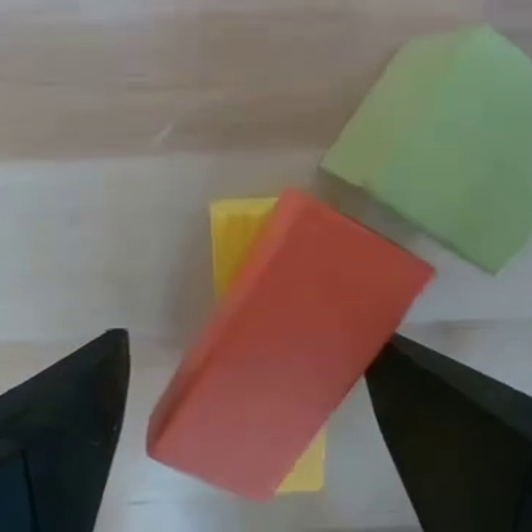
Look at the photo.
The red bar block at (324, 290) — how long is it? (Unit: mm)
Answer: 61mm.
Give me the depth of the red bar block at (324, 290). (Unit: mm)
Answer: 89mm.
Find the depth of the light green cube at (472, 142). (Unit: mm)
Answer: 85mm.
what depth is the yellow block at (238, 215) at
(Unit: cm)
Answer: 10.8cm.
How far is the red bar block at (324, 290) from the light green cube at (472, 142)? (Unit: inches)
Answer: 1.5in.
